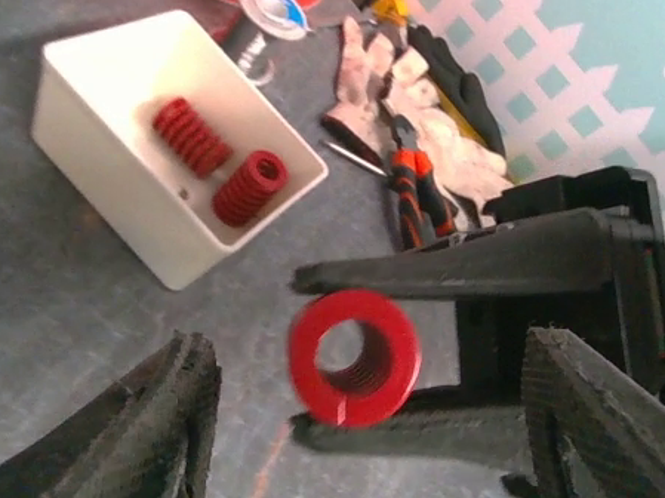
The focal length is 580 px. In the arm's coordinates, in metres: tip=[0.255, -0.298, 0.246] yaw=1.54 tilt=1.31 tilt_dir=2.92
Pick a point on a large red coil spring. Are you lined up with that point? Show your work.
Large red coil spring: at (179, 125)
Going straight down, the gripper lands: below the image
Error right in the image ≈ -0.027 m
Error up in the image ≈ 0.256 m
Image right, in the arm's axes = (cos(yaw), sin(yaw)) = (cos(1.54), sin(1.54)) = (0.031, 1.000)
Image up, in the arm's axes = (-sin(yaw), cos(yaw)) = (-1.000, 0.031)
Move = error right × image right + error up × image up = -0.027 × (0.031, 1.000) + 0.256 × (-1.000, 0.031) = (-0.257, -0.019) m
Target = tip + move = (0.255, -0.298) + (-0.257, -0.019) = (-0.002, -0.317) m
Distance to move = √((-0.257)² + (-0.019)²) = 0.258 m
Lined up (within 0.02 m)? 0.258 ≥ 0.02, so no
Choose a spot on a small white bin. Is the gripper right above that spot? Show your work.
Small white bin: at (107, 80)
Going straight down, the gripper lands: below the image
Error right in the image ≈ -0.078 m
Error up in the image ≈ 0.268 m
Image right, in the arm's axes = (cos(yaw), sin(yaw)) = (cos(1.54), sin(1.54)) = (0.031, 1.000)
Image up, in the arm's axes = (-sin(yaw), cos(yaw)) = (-1.000, 0.031)
Move = error right × image right + error up × image up = -0.078 × (0.031, 1.000) + 0.268 × (-1.000, 0.031) = (-0.270, -0.070) m
Target = tip + move = (0.255, -0.298) + (-0.270, -0.070) = (-0.015, -0.368) m
Distance to move = √((-0.270)² + (-0.070)²) = 0.279 m
Lined up (within 0.02 m)? 0.279 ≥ 0.02, so no
